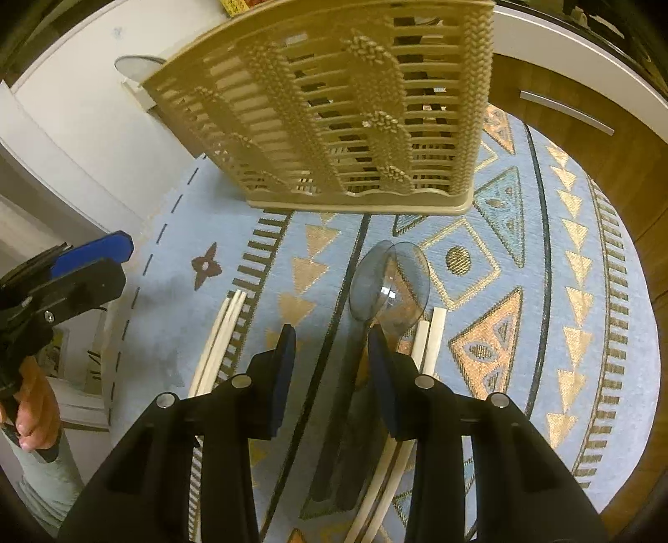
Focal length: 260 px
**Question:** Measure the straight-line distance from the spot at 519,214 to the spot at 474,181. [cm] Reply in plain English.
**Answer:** The estimated distance from the spot at 474,181 to the spot at 519,214 is 4.2 centimetres.

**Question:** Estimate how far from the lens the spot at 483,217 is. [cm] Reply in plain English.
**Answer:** The spot at 483,217 appears at a camera distance of 15.2 centimetres.

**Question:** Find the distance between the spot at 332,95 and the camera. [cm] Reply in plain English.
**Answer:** The depth of the spot at 332,95 is 9.4 centimetres.

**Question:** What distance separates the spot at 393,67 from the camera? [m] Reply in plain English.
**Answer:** The depth of the spot at 393,67 is 0.074 metres.

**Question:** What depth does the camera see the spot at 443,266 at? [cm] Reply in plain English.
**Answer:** The camera sees the spot at 443,266 at a depth of 15.0 centimetres.

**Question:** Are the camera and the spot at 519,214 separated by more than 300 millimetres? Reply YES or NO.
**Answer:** NO

